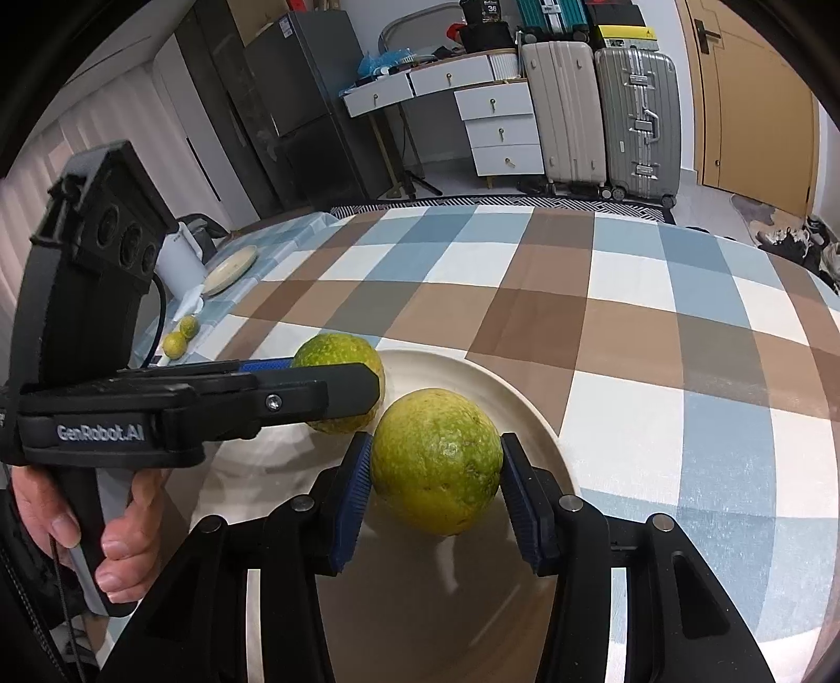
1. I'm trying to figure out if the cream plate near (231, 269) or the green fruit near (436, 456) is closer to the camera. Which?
It's the green fruit.
